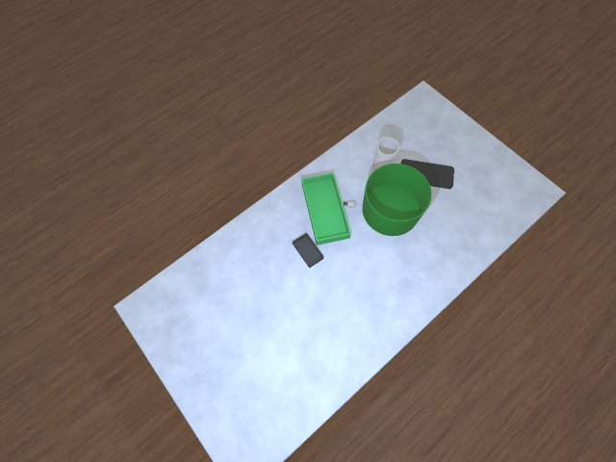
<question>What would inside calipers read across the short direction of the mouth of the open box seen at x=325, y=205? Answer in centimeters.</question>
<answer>approximately 8.3 cm</answer>
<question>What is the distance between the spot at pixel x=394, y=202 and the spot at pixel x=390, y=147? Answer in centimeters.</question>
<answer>approximately 15.5 cm</answer>
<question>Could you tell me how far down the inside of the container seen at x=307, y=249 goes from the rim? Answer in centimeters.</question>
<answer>approximately 1.4 cm</answer>
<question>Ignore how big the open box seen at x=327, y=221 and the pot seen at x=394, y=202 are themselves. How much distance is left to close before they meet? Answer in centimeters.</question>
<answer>approximately 5.1 cm</answer>
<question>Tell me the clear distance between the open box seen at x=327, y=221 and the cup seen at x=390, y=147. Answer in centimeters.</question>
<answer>approximately 12.0 cm</answer>
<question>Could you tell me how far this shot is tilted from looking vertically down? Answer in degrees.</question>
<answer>approximately 23°</answer>
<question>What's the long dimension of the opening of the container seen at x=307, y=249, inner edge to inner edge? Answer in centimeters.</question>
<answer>approximately 7.7 cm</answer>
